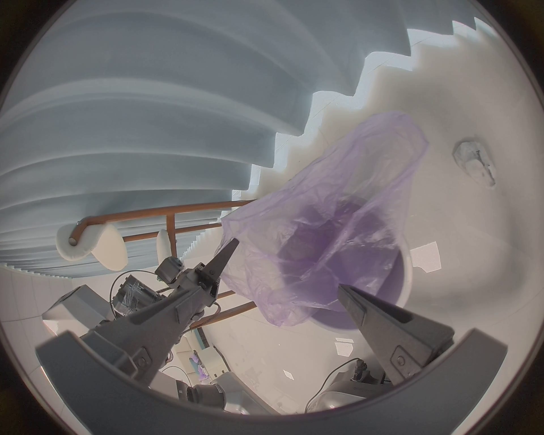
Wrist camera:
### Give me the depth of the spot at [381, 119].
28.3 cm

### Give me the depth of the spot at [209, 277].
21.6 cm

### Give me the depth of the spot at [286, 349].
65.4 cm

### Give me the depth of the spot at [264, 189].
67.2 cm

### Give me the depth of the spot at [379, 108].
28.0 cm

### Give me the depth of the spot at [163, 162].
40.9 cm

